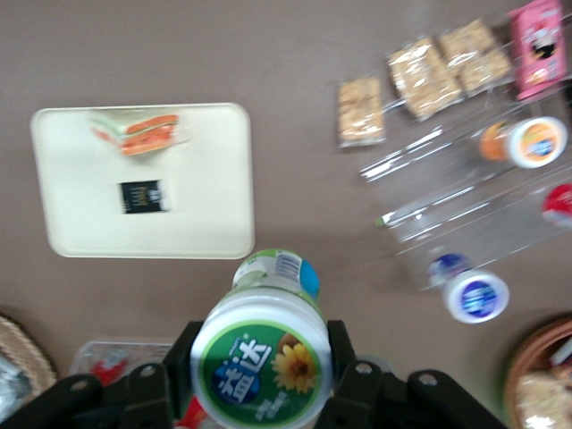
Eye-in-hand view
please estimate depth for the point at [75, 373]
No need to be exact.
roughly 621 millimeters
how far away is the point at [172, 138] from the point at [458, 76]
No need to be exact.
roughly 456 millimeters
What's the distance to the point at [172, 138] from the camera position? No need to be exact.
roughly 582 millimeters
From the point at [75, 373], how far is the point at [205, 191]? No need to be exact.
roughly 410 millimeters
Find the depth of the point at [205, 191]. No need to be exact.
roughly 597 millimeters
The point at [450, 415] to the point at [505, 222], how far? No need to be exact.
roughly 584 millimeters
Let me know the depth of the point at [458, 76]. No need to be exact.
roughly 492 millimeters
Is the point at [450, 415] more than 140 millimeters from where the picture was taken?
no
